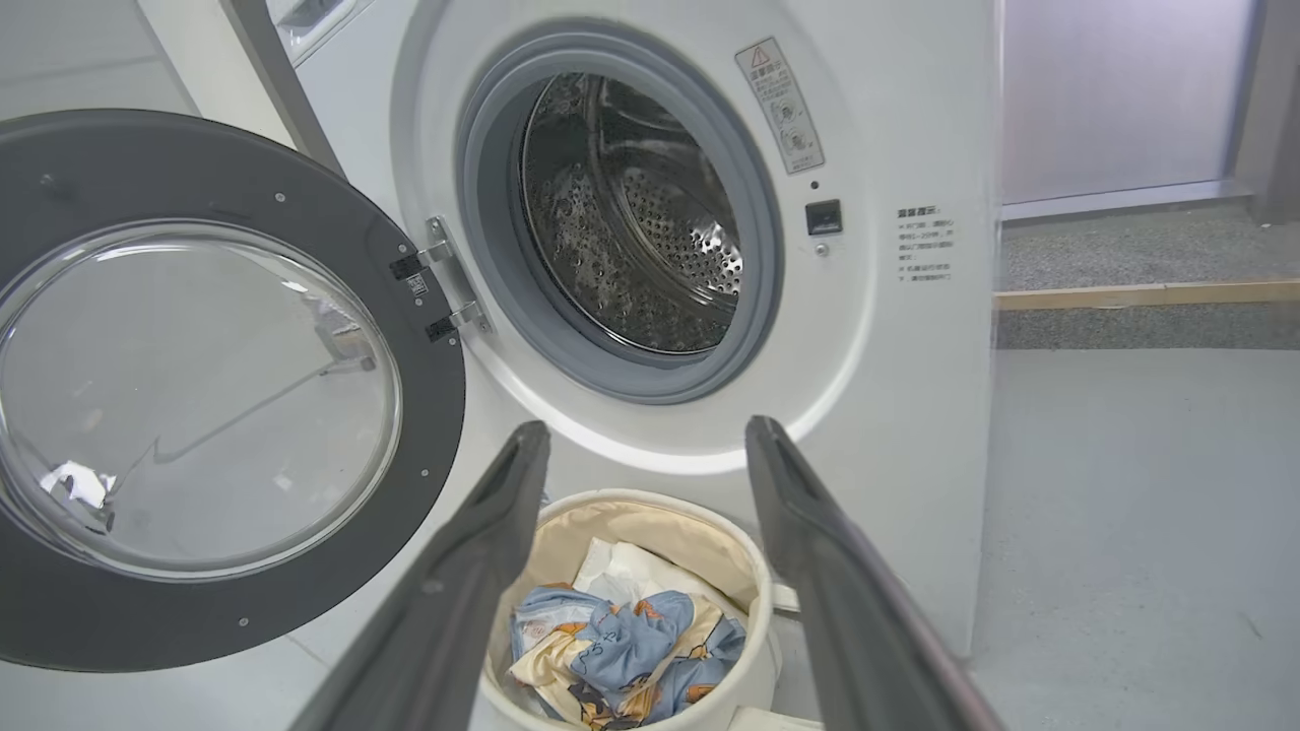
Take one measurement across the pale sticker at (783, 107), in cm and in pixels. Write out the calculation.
True size ≈ 8.1 cm
Edge pixels: (754, 43), (811, 169)
Size in the image = √((811 − 754)² + (169 − 43)²) = 138 px
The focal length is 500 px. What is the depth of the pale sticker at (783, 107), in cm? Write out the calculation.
Depth = focal length × true size ÷ size in the image = 500 × 8.1 ÷ 138 = 29.3 cm
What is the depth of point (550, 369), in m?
0.575
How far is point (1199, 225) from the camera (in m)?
0.834
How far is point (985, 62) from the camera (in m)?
0.234
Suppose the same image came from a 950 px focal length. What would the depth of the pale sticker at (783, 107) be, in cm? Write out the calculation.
Depth = focal length × true size ÷ size in the image = 950 × 8.1 ÷ 138 = 55.8 cm
